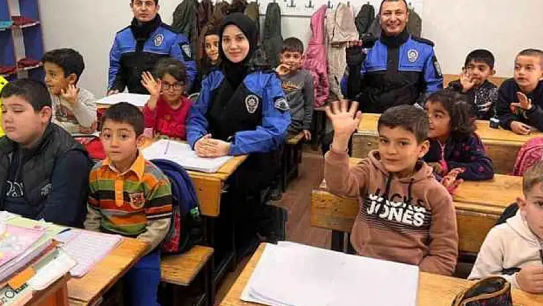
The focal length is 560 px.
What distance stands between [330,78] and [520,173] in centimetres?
248

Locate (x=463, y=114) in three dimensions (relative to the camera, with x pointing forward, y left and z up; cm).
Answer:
(246, -83, 17)

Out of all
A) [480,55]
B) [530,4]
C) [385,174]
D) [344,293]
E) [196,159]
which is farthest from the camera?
[530,4]

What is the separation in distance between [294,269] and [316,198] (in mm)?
835

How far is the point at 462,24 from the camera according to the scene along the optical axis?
477 centimetres

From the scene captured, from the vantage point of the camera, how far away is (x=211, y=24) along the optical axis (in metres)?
5.07

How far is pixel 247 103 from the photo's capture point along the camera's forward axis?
9.91 feet

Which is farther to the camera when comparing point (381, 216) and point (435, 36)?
point (435, 36)

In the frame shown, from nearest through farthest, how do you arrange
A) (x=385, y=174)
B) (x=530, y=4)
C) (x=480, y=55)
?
(x=385, y=174)
(x=480, y=55)
(x=530, y=4)

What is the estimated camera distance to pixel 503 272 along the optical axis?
5.44 feet

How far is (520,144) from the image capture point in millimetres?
2995

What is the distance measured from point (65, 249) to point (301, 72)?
319 centimetres

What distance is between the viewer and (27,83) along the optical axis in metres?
2.06

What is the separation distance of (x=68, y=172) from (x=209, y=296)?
3.31 feet

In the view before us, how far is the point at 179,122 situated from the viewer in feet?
10.4

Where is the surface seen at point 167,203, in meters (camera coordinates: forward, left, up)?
(2.09, 0.39, -0.19)

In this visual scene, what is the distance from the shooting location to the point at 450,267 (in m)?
1.98

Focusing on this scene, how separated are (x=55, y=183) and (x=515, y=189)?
1838 millimetres

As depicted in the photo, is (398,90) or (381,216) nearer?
(381,216)

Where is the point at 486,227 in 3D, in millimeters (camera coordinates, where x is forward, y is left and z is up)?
(2169, -816, -285)

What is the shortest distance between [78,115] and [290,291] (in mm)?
2033

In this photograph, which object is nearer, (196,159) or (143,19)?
(196,159)

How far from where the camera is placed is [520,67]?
3.51 meters
